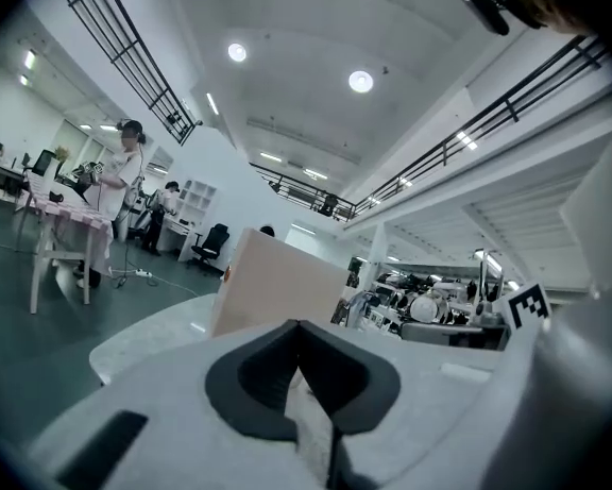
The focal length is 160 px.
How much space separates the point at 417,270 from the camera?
2.365 m

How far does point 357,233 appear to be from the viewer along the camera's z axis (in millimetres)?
4482

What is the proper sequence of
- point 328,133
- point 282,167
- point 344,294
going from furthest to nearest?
point 282,167 > point 328,133 > point 344,294

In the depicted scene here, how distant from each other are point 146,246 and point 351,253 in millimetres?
6567

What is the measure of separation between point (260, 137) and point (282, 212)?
17.840 feet

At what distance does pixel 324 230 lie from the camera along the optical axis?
546.3 centimetres

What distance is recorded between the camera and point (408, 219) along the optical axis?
2.562 m

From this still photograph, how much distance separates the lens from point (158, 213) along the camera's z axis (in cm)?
256.6

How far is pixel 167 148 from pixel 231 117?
3.497 metres

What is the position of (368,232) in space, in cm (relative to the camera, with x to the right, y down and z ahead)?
(165.7, -33.5, 414.1)

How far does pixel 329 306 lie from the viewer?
1.081ft

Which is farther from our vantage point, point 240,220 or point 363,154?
point 363,154

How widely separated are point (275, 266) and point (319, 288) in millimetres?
105

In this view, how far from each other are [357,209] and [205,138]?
17.912 feet

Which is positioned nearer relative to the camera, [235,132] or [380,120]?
[380,120]

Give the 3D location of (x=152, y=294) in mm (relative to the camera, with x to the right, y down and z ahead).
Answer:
(-1735, 590, 1340)

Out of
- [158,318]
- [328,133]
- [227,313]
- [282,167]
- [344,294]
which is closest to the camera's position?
[227,313]

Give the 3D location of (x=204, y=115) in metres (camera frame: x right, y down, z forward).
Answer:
(-4.212, -5.483, 4.840)

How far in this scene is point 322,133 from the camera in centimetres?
554.1

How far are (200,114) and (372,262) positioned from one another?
8195 mm

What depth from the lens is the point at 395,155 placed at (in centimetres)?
418.7

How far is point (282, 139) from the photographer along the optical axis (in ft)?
21.090

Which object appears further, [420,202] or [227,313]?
[420,202]
